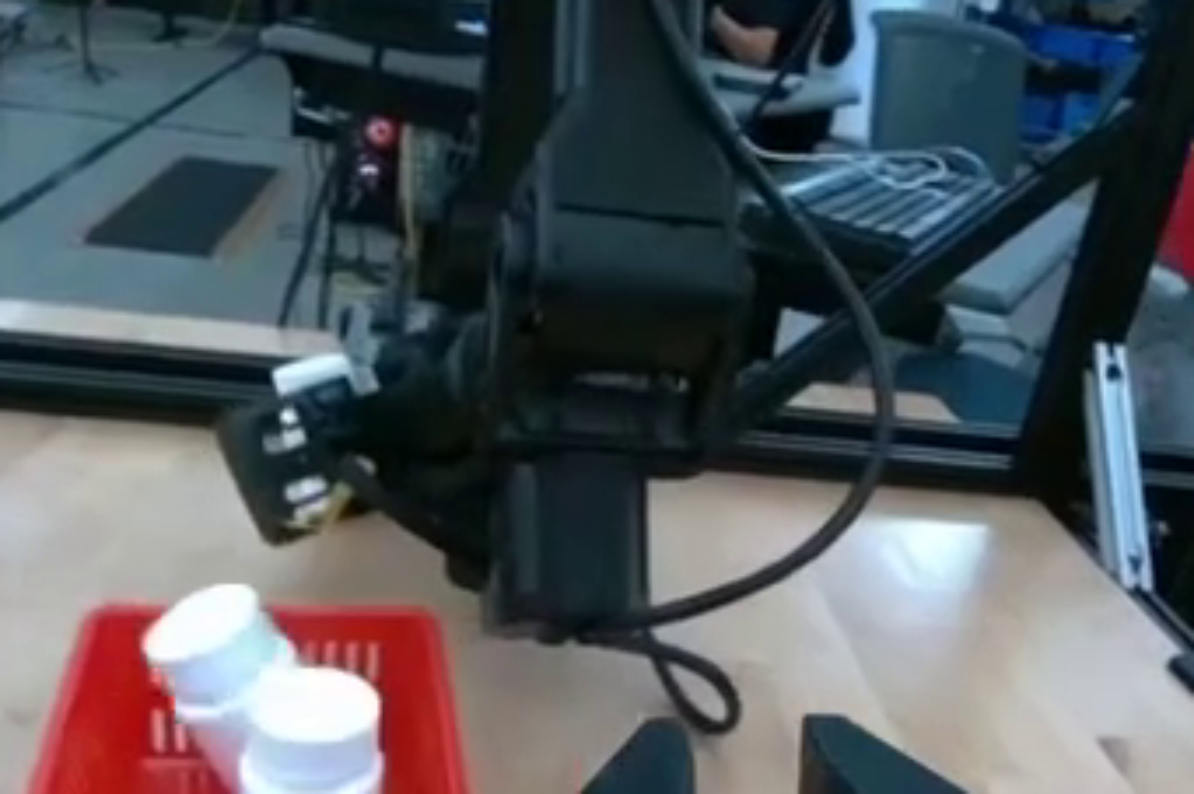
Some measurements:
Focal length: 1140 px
Q: how wide would u say the round white cap at (316, 704) is
A: The round white cap at (316, 704) measures 3.2 centimeters across.
Q: Find the distance between the round white cap at (316, 704) and the camera.
A: Looking through the camera, the round white cap at (316, 704) is about 31.7 centimeters away.
